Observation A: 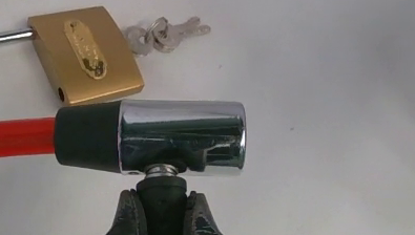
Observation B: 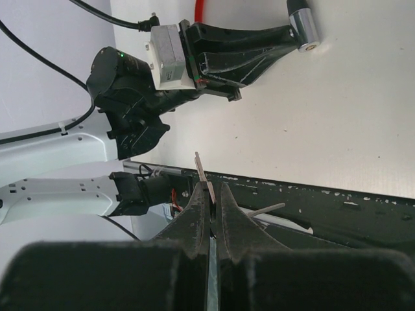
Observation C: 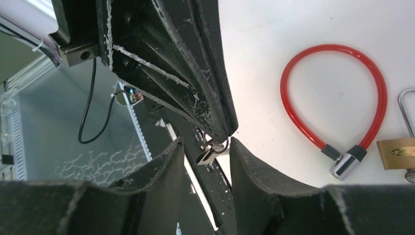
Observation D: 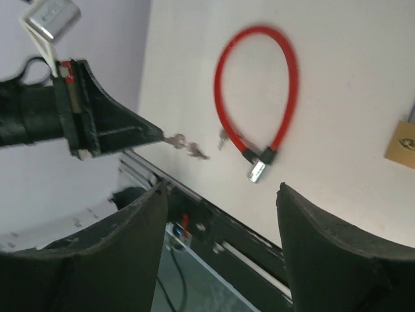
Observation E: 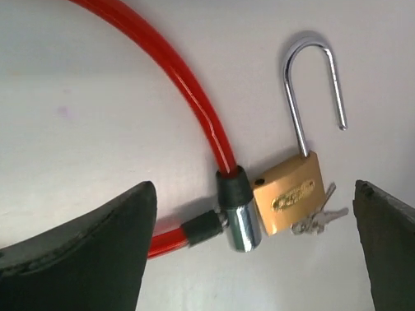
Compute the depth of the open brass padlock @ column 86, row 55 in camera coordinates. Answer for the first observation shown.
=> Approximately 23.9 centimetres.
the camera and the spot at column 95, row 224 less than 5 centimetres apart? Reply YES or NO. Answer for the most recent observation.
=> NO
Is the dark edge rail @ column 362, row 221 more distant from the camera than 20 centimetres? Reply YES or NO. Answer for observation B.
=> YES
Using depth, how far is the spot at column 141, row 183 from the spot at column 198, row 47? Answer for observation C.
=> Just about 6.3 centimetres.
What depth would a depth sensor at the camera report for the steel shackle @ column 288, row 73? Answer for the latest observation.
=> Maybe 23.5 centimetres.
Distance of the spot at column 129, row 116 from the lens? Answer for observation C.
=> That's 50.4 centimetres.
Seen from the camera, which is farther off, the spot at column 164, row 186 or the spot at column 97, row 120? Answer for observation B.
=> That would be the spot at column 164, row 186.
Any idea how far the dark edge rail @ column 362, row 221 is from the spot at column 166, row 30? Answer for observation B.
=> Looks like 28.1 centimetres.
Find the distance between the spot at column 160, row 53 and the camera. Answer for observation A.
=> Estimated at 28.2 centimetres.
